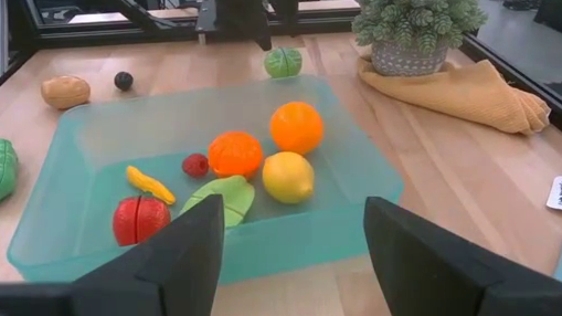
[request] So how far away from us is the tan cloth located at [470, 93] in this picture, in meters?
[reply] 0.413
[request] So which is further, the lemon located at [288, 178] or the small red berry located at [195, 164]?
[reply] small red berry
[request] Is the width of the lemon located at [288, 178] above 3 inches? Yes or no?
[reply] No.
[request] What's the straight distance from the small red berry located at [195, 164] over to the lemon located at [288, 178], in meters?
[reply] 0.098
